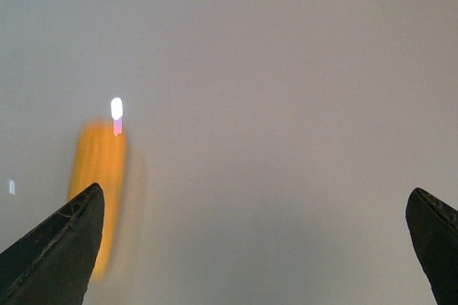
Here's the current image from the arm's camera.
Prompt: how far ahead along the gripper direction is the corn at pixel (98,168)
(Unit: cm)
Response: 17.4 centimeters

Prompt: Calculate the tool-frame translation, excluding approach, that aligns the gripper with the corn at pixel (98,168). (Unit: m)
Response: Left: 0.117 meters; down: 0.126 meters

